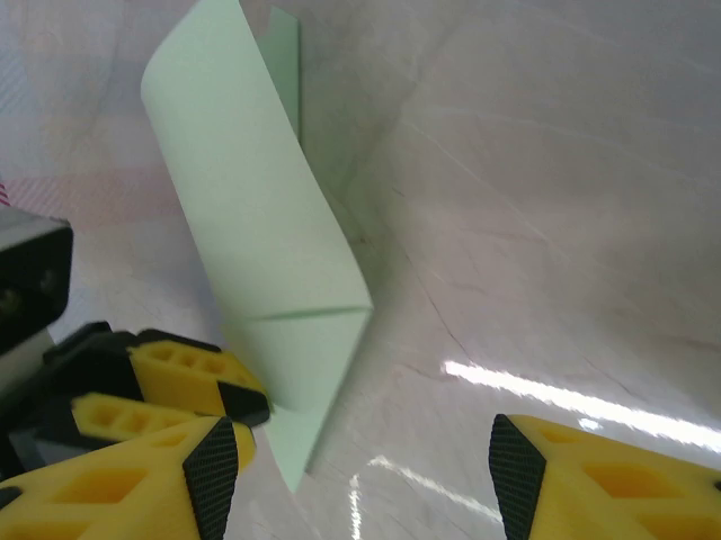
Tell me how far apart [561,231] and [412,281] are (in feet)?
0.162

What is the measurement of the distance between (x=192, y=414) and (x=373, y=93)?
13.3 centimetres

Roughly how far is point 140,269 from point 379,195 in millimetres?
230

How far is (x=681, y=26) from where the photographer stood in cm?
8.2

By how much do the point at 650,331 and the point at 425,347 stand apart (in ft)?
0.213

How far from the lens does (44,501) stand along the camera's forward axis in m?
0.061

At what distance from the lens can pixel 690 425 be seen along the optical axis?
98 mm

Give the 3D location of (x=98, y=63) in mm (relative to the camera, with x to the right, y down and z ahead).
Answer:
(-157, -128, 269)

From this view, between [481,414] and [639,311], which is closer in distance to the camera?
[639,311]

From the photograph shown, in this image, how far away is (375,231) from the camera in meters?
0.148

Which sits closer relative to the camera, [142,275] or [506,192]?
[506,192]

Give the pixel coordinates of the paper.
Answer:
[265,236]

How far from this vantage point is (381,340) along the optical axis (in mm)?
160

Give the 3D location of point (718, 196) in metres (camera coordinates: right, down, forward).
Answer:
(0.070, -0.015, 0.085)

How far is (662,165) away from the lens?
89mm

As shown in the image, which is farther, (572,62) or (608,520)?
(572,62)

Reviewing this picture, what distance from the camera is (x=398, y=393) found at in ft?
0.526

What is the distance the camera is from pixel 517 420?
0.274 feet
